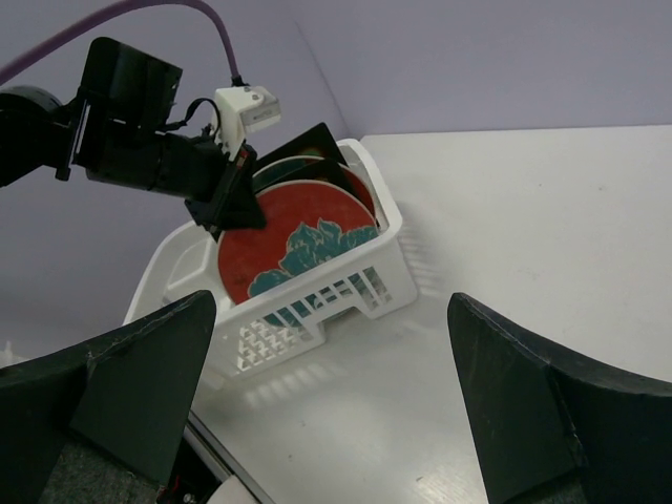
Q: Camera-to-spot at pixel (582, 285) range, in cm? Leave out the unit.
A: 46.1
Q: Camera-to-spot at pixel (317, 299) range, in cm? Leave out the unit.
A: 50.0
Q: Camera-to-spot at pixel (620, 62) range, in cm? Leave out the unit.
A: 56.1
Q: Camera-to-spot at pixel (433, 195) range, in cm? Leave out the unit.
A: 70.7
